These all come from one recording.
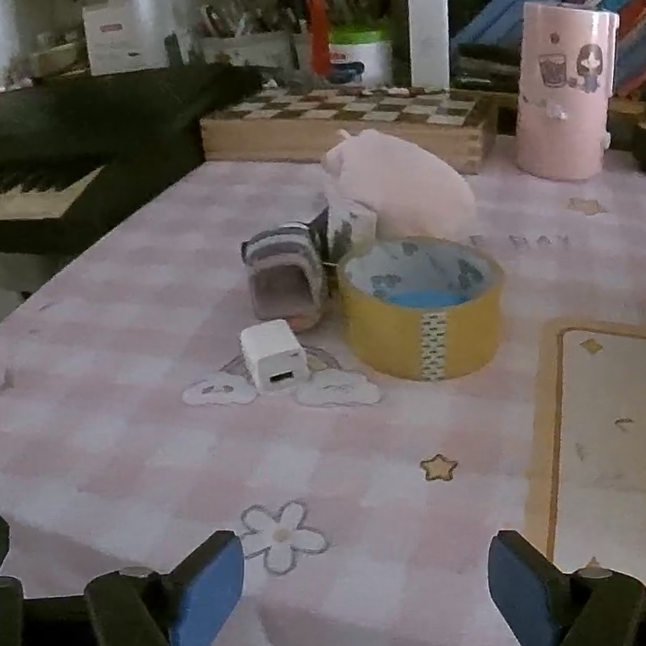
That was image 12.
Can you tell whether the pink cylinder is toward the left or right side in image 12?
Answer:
Right
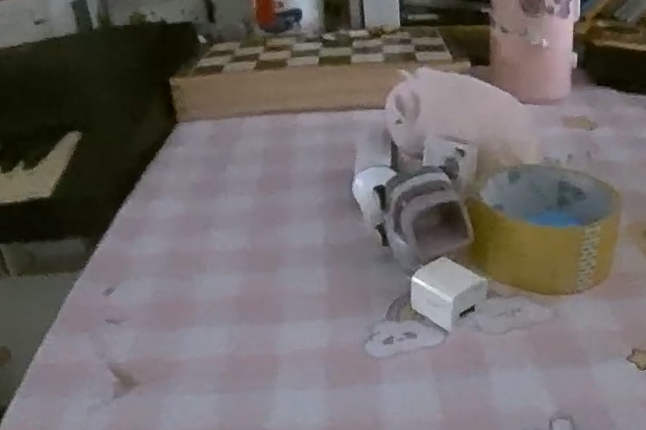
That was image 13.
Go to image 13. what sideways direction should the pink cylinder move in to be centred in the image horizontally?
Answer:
Left
